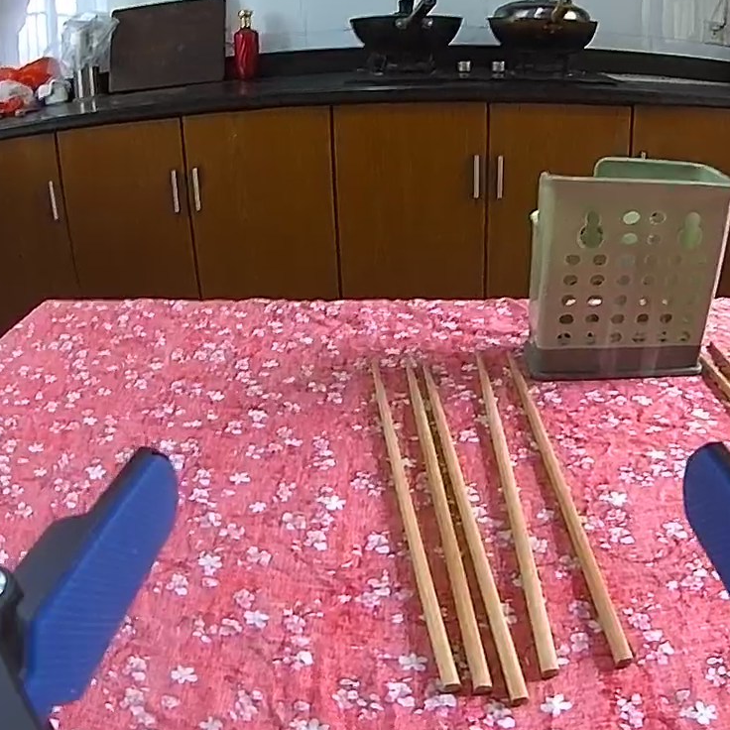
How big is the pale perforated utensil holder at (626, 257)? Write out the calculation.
Real size ≈ 15.6 cm
Opposite edges: (627, 376), (637, 159)
Size in the image = √((637 - 627)² + (376 - 159)²) = 217 px
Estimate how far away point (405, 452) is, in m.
0.34
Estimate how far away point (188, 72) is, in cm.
180.7
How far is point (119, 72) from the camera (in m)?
1.77
